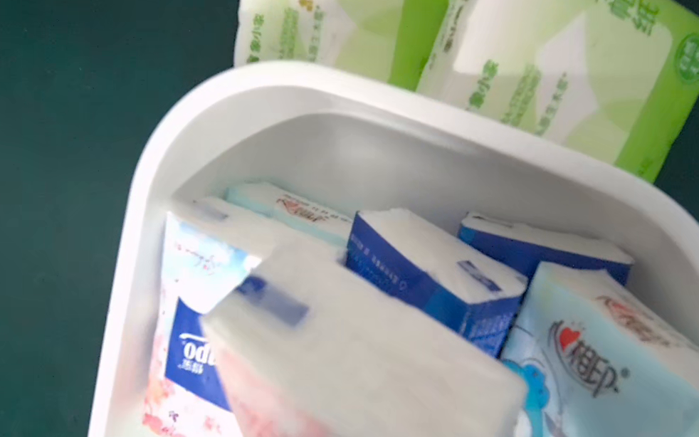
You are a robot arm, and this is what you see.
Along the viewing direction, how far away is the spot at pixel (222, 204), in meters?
approx. 0.157 meters
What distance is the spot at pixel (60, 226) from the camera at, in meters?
approx. 0.231 meters
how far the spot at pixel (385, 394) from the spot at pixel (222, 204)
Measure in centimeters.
approx. 10.1 centimeters
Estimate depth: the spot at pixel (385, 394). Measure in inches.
approx. 2.8 inches
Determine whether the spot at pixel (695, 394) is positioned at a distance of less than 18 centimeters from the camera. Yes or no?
yes
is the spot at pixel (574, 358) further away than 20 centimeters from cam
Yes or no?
no
